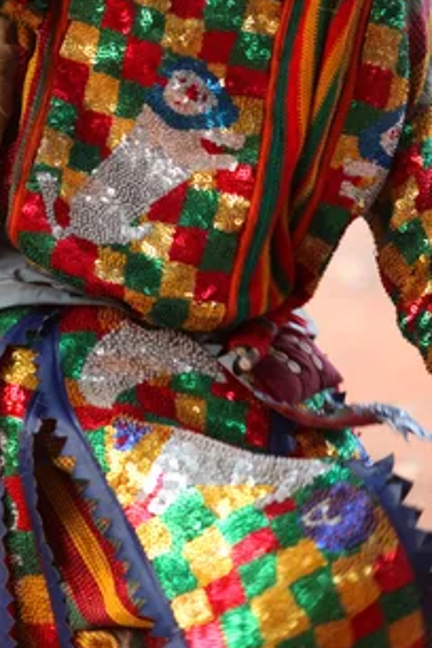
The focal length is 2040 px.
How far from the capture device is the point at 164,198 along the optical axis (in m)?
3.22

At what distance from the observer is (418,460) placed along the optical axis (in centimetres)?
774

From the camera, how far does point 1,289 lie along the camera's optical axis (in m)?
3.30

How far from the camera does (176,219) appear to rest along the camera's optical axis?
322 centimetres

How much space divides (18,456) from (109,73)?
2.04 ft

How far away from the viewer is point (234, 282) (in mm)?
3227

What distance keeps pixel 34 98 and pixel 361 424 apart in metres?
0.73

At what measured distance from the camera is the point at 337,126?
326 centimetres

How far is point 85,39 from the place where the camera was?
3211 mm

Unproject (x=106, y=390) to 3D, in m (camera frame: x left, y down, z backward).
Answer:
(0.17, 0.10, -3.19)

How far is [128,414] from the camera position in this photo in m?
3.18

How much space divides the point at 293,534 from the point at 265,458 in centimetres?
17

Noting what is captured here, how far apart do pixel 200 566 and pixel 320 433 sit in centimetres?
48

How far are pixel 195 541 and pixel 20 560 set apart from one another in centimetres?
40

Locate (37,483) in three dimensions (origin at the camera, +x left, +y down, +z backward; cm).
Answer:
(29, 26, -330)

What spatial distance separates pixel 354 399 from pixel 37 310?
4.92 metres

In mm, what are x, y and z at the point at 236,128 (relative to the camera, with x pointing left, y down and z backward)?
(-32, -309, -3211)

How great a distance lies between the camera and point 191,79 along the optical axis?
10.6 feet
